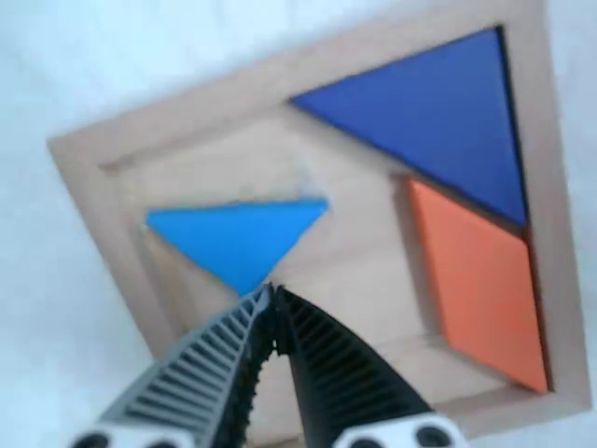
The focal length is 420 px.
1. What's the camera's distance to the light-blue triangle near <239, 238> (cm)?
approximately 10.8 cm
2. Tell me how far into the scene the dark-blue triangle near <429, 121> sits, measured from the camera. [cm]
approximately 9.9 cm
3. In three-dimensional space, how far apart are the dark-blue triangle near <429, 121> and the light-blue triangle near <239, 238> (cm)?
approximately 5.4 cm
